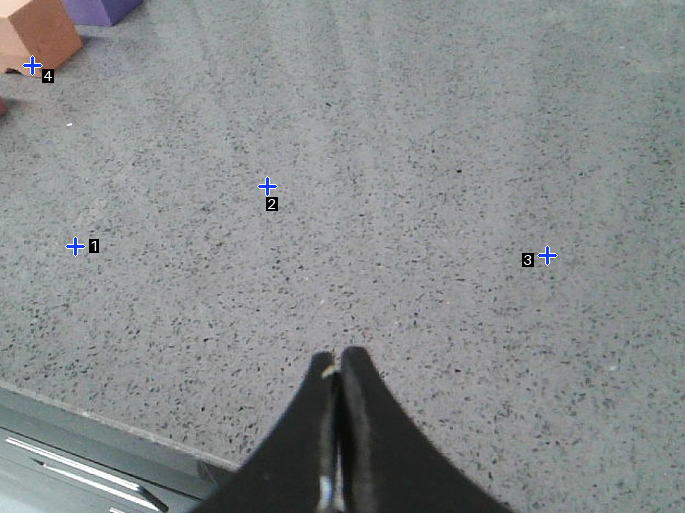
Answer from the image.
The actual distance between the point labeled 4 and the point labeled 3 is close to 18.4 inches.
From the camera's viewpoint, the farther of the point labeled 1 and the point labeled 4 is the point labeled 4.
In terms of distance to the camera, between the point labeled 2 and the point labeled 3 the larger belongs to the point labeled 2.
